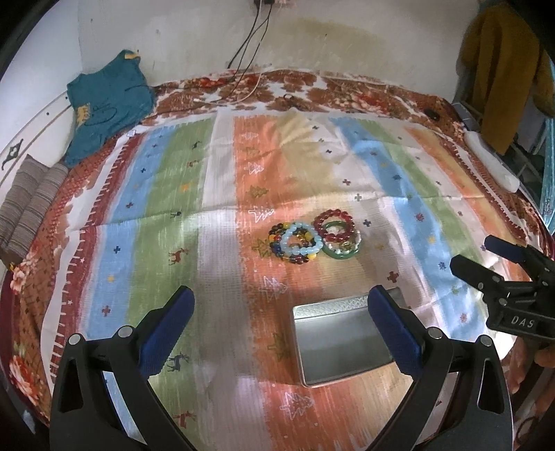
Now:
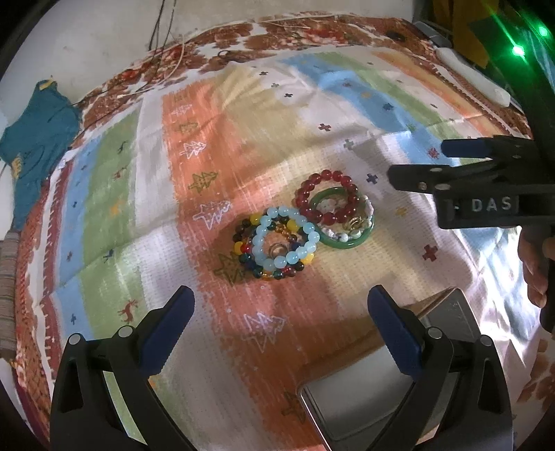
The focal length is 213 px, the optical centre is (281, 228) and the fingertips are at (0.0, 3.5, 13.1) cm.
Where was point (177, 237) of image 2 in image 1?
[233, 220]
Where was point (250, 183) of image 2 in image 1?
[289, 203]
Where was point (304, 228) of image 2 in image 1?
[314, 238]
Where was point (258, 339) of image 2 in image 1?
[268, 293]
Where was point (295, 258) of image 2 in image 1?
[305, 252]
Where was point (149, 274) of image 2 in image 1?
[205, 235]
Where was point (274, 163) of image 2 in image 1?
[307, 195]
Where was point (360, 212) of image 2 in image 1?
[352, 239]
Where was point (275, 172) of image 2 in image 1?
[306, 201]
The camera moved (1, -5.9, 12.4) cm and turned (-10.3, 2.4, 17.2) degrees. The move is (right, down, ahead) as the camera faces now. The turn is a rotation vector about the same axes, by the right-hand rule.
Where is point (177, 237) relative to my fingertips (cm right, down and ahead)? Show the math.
In image 1: (233, 220)
Lens distortion: too large to triangulate
Estimated depth ≈ 21.4 cm
Right of the camera ≈ -11.4 cm
Down from the camera ≈ 1.0 cm
Offset = (right, down, depth) − fingertips = (-11.4, 1.0, 21.4) − (0.0, 3.5, 13.1) = (-11.4, -2.5, 8.3) cm
Between the fingers? no
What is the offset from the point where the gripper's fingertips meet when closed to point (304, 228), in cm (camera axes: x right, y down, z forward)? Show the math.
In image 1: (314, 238)
Lens distortion: small
With the camera's turn undone = (314, 238) rotated by (10.3, -2.4, -17.2) degrees = (301, 191)
Disparity in y = 191 − 228 = -37 px
Pixels from centre = 191 − 228 = -37 px
Depth = (focal length × move down − pixels from centre × move ahead) ÷ disparity = (213 × (-5.9) − (-37) × 12.4) ÷ (-37) = (-1256.7 − (-458.8)) ÷ (-37) = -797.9 ÷ (-37) = 21.6 cm
Right of the camera = (x − centre x) × depth ÷ focal length = (304 − 281) × 21.6 ÷ 213 = 2.3 cm
Down from the camera = (y − centre y) × depth ÷ focal length = (228 − 228) × 21.6 ÷ 213 = 0.0 cm
Offset = (right, down, depth) − fingertips = (2.3, 0.0, 21.6) − (0.0, 3.5, 13.1) = (2.3, -3.5, 8.5) cm
Between the fingers? no
